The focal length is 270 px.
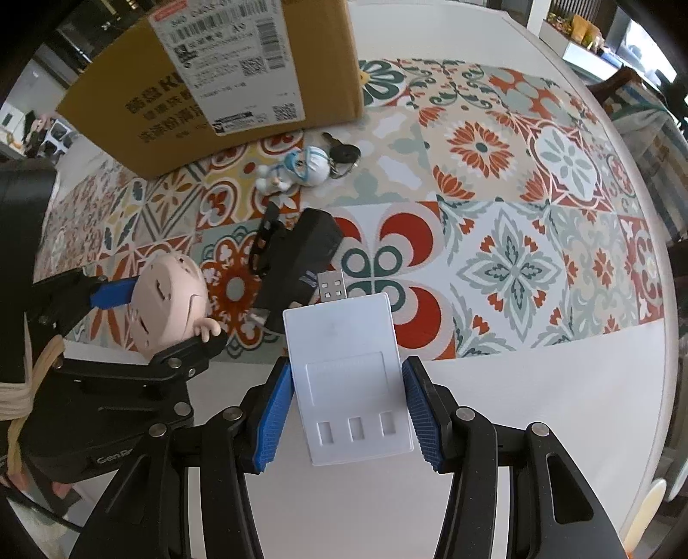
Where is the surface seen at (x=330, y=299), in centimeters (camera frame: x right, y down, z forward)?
(-0.7, 0.2, 11.5)

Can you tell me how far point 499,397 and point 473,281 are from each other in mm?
71

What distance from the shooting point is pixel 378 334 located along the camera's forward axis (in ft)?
0.361

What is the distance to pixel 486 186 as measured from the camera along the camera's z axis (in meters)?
0.150

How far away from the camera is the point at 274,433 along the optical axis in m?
0.082

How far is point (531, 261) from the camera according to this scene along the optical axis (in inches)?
5.43

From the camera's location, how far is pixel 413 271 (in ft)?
0.487

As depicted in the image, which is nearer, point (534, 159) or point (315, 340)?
point (315, 340)

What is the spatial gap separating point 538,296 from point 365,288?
110mm

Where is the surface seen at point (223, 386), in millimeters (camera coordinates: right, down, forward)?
(-82, 59, 154)

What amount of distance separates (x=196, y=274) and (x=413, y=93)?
0.712ft

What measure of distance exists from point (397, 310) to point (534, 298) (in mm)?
89

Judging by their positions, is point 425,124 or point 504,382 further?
point 425,124

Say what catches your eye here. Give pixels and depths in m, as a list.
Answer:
- patterned mat [516, 215]: 0.144 m
- white round table [559, 409]: 0.119 m

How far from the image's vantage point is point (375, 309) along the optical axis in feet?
0.367

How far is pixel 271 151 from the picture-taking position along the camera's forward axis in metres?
0.179

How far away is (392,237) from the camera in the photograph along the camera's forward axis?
0.503 ft

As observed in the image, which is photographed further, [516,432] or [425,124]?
[425,124]
